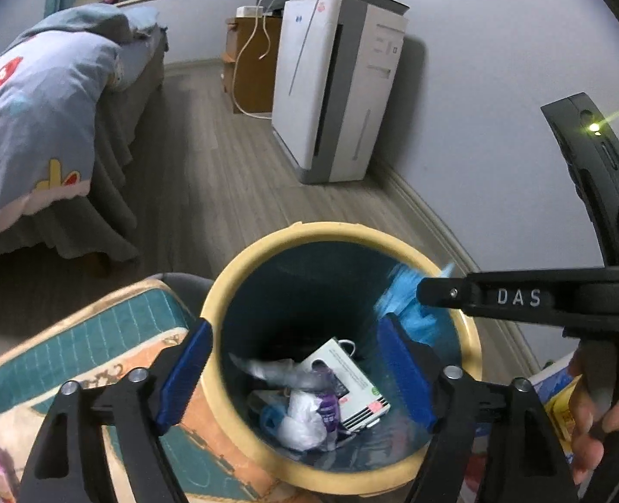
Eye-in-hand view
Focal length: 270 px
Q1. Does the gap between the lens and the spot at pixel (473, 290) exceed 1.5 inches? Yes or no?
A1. Yes.

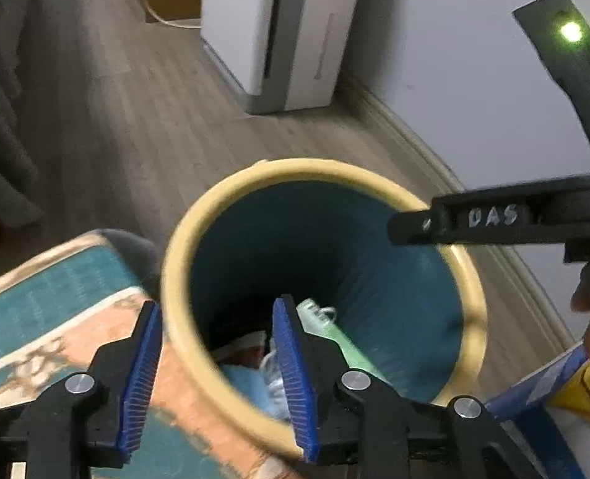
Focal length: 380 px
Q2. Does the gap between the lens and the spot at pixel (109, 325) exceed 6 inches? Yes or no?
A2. Yes.

